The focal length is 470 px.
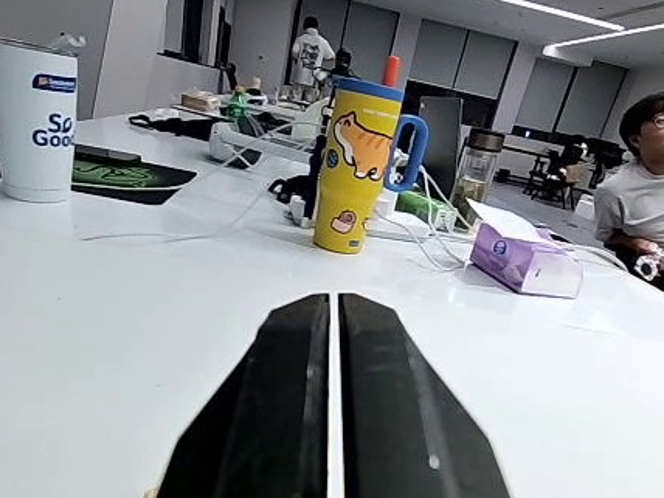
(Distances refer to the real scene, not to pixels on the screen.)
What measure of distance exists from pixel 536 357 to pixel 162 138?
104.4 cm

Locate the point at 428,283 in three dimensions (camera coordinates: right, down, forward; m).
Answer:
(0.116, 0.042, 0.561)

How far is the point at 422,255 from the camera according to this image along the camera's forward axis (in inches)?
26.53

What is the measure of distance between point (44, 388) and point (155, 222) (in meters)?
0.334

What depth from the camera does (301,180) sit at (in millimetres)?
826

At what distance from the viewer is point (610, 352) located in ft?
1.531

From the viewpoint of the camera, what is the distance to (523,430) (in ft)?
0.996

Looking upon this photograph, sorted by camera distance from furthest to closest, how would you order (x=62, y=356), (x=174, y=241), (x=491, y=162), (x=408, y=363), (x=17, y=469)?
(x=491, y=162) → (x=174, y=241) → (x=62, y=356) → (x=17, y=469) → (x=408, y=363)

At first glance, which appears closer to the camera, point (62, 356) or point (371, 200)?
point (62, 356)

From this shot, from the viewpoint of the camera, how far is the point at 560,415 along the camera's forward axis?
33.3 cm

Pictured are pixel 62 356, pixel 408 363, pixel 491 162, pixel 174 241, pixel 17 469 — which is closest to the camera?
pixel 408 363

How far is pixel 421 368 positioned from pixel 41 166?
0.580 m

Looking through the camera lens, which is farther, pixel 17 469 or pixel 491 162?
pixel 491 162

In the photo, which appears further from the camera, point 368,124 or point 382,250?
point 382,250

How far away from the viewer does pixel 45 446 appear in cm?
21.2

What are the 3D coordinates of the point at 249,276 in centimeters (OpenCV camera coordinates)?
(-8.1, 2.8, 45.6)

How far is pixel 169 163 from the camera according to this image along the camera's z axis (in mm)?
911

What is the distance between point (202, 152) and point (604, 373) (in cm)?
94.5

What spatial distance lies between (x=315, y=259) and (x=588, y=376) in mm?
298

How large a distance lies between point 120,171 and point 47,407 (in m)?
0.604

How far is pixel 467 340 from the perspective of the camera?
421mm

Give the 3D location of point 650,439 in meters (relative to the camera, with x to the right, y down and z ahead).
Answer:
(0.224, 0.134, 0.326)

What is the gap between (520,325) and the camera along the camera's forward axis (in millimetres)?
490
